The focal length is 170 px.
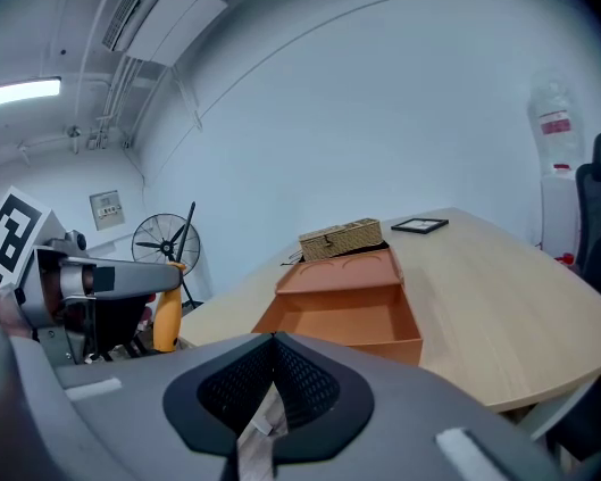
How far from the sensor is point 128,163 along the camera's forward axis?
6.241 ft

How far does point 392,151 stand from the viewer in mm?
842

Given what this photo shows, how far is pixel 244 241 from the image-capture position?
4.834ft

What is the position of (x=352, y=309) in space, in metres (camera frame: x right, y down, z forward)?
(0.101, 0.129, 0.307)

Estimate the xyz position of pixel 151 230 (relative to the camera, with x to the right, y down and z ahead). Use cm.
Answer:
(-162.2, -13.8, 147.9)

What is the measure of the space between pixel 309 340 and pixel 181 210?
2.27 metres

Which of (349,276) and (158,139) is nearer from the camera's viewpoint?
(349,276)

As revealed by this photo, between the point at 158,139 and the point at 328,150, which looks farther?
the point at 158,139

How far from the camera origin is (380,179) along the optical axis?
0.91 metres

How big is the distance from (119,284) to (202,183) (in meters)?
1.74

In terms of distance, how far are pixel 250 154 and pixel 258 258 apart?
0.86 m

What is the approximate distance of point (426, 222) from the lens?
26.14 inches

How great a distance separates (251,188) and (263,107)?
1.987 ft

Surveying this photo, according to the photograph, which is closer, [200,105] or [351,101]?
[351,101]

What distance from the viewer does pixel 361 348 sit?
16.9 cm

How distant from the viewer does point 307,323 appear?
307mm

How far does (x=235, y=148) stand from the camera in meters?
1.23
